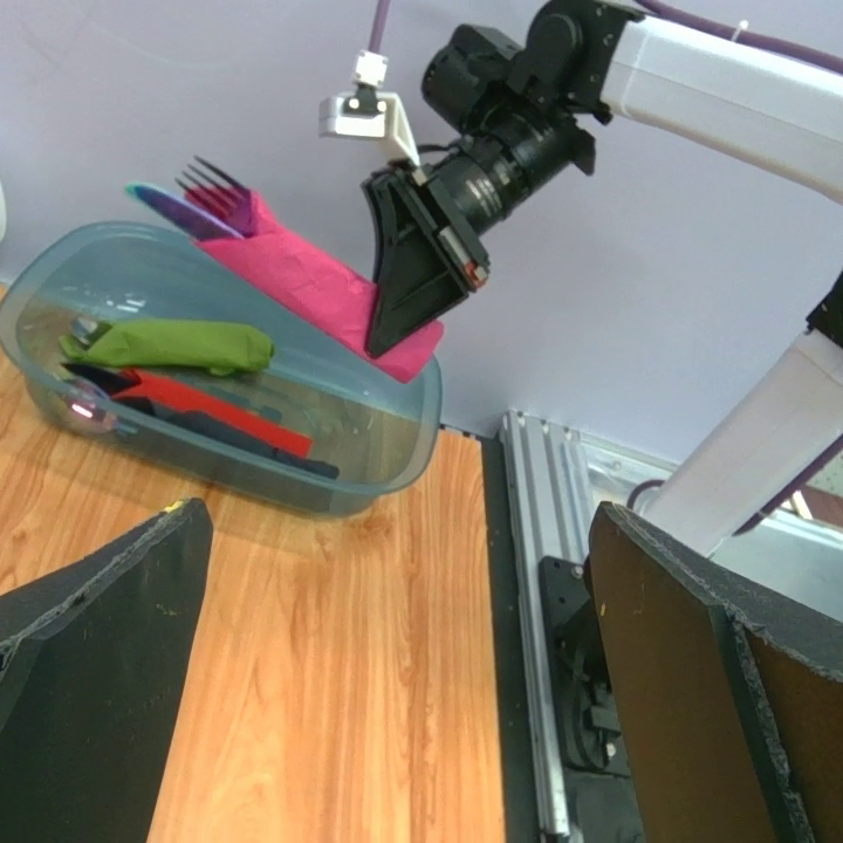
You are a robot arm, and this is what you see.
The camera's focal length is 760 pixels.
[INFO] the fork located at column 219, row 194 lateral side relative to the gripper: Left
[INFO] the fork located at column 219, row 194 ahead of fingertips along the tool axis: 35.4 centimetres
